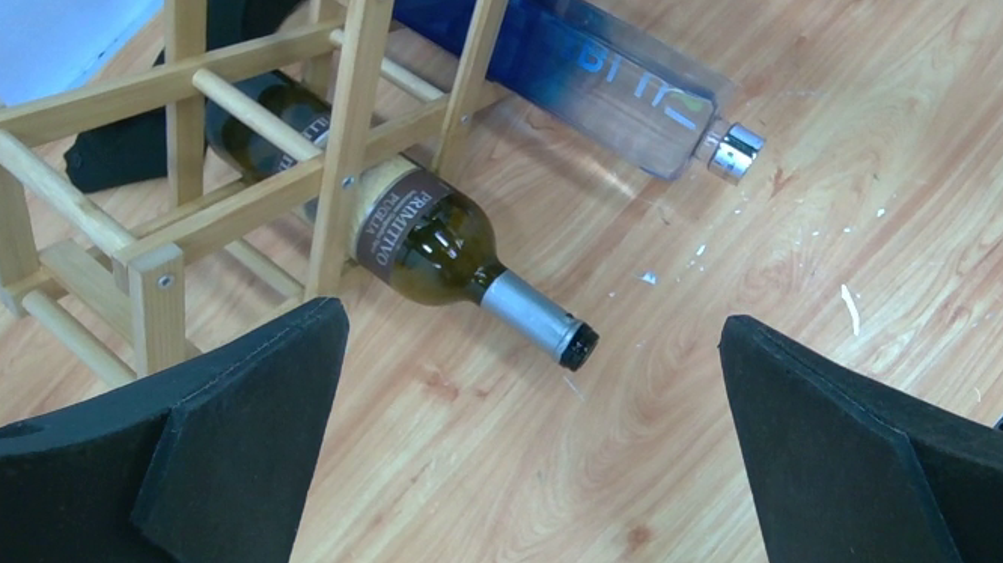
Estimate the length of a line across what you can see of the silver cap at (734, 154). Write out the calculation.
Actual size ≈ 3.1 cm
Opposite edges: (722, 176), (748, 130)
Apparent size = √((748 - 722)² + (176 - 130)²) = 53 px
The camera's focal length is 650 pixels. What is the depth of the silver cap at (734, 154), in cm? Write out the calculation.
Distance from the camera = focal length · actual size / apparent size = 650 · 3.1 / 53 = 38.0 cm
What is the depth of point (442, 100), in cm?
41.0
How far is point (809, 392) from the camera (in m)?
0.10
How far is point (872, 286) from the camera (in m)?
0.44
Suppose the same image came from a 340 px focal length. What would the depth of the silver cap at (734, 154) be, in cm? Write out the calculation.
Distance from the camera = focal length · actual size / apparent size = 340 · 3.1 / 53 = 19.9 cm
